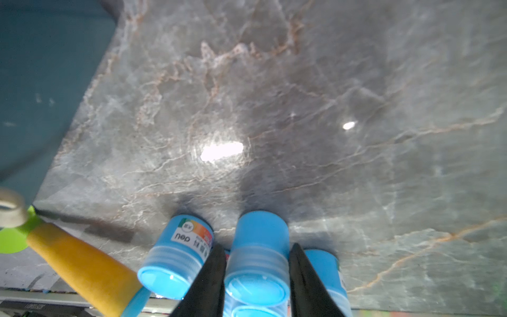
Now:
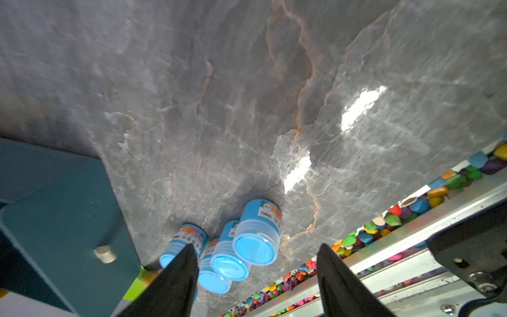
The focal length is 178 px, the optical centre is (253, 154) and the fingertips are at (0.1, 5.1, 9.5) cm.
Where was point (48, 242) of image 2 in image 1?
out of view
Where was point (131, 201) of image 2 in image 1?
[114, 132]
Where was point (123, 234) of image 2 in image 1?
[41, 165]
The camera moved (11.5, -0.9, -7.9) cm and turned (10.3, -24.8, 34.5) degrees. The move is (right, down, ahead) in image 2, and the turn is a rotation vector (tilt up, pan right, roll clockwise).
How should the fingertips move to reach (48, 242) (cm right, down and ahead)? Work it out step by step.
Match in image 1: out of view, so can't triangulate
Estimated depth ≈ 13.7 cm
Right of the camera ≈ -15.9 cm
Down from the camera ≈ 6.3 cm
Offset = (right, down, depth) - fingertips = (-15.9, 6.3, 13.7) - (0.1, 5.1, 9.5) = (-16.0, 1.2, 4.2) cm
Would closing now pinch that exact spot? no
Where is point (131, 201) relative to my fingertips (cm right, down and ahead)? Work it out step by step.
Match in image 1: (114, 132)
Lens distortion: small
Without the rotation = (114, 132) rotated by (-10.3, 24.8, -34.5) degrees = (224, 212)
Shift in x = 224 - 131 = 93 px
Pixels from centre = 224 - 253 = -29 px
Depth = (focal length * move right - pixels from centre * move ahead) / shift = (178 * 11.5 - (-29) * (-7.9)) / 93 = (2047 - 229.1) / 93 = 1817.9 / 93 = 19.5 cm
Right of the camera ≈ -13.5 cm
Down from the camera ≈ 4.8 cm
Offset = (right, down, depth) - fingertips = (-13.5, 4.8, 19.5) - (0.1, 5.1, 9.5) = (-13.6, -0.3, 10.0) cm
Would closing now pinch that exact spot? no
